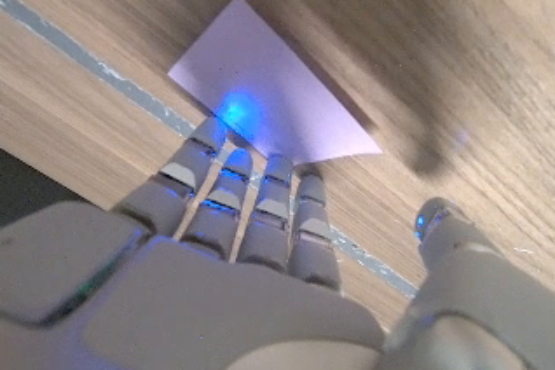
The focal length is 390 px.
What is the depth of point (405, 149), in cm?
12.4
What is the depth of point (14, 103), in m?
0.202
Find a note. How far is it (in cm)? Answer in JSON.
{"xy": [260, 86], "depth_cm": 12.6}
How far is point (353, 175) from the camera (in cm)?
14.4
